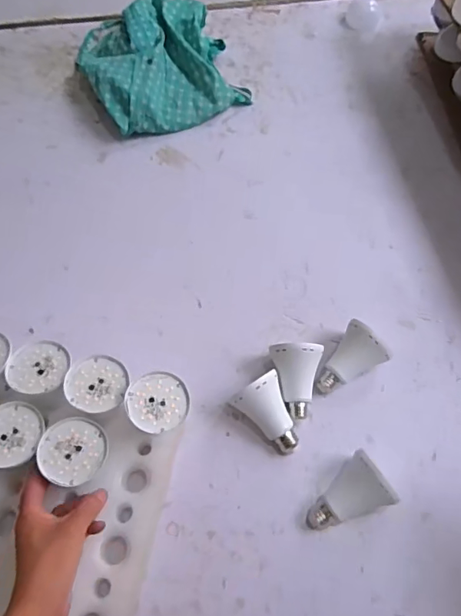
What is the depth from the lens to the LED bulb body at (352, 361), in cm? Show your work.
Edge pixels: (315, 390), (377, 337)
Physical size across the line of sight ≈ 9.8 cm
Apparent size = sqrt((377 - 315)^2 + (390 - 337)^2) = 82 px
Focal length ≈ 490 px
Distance = focal length * physical size / apparent size = 490 * 9.8 / 82 = 58.6 cm
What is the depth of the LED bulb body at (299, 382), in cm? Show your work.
Edge pixels: (315, 343), (295, 422)
Physical size across the line of sight ≈ 9.5 cm
Apparent size = sqrt((315 - 295)^2 + (422 - 343)^2) = 81 px
Distance = focal length * physical size / apparent size = 490 * 9.5 / 81 = 57.5 cm
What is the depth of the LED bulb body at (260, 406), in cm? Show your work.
Edge pixels: (250, 383), (294, 449)
Physical size across the line of sight ≈ 9.1 cm
Apparent size = sqrt((294 - 250)^2 + (449 - 383)^2) = 79 px
Distance = focal length * physical size / apparent size = 490 * 9.1 / 79 = 56.4 cm
